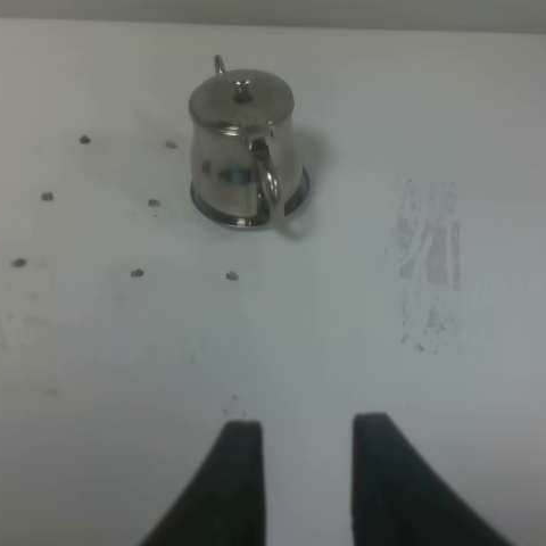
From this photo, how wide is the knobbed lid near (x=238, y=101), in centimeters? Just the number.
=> 6.7
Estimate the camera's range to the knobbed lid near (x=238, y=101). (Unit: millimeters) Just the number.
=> 461
